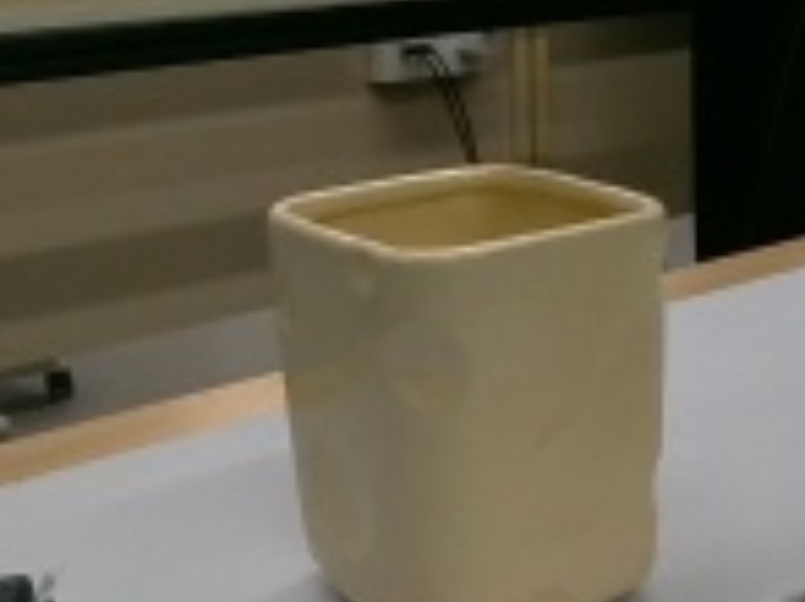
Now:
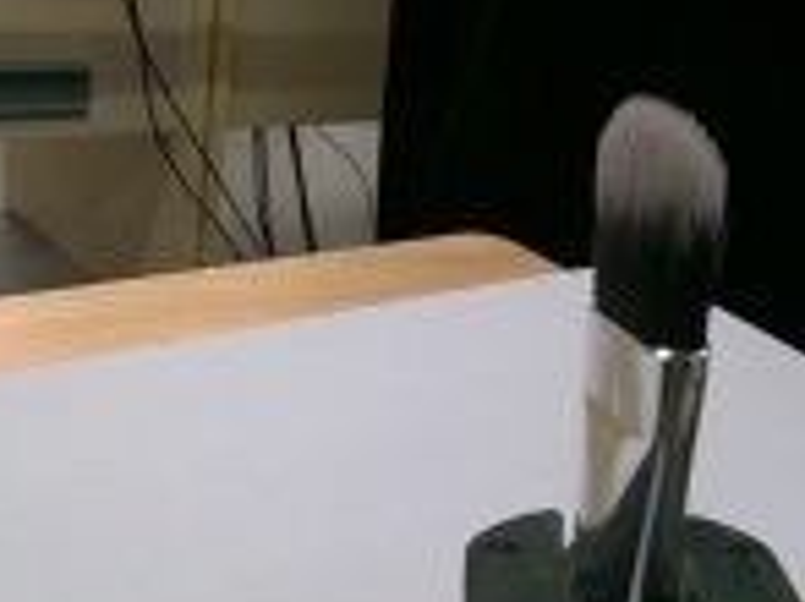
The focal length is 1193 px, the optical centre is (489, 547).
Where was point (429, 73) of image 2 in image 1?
[732, 154]
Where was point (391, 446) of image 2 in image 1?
out of view
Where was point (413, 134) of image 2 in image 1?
[723, 211]
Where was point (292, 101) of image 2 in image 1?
hidden
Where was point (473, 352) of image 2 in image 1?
out of view
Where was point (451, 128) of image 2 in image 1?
[760, 198]
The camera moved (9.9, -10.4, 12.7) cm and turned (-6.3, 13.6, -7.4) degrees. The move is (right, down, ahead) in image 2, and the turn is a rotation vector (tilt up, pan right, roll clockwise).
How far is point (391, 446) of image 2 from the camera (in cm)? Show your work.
In image 1: out of view, so can't triangulate
Estimated depth ~ 41.9 cm
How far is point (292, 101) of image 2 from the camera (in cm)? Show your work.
In image 1: hidden, so can't triangulate
Estimated depth ~ 166.5 cm
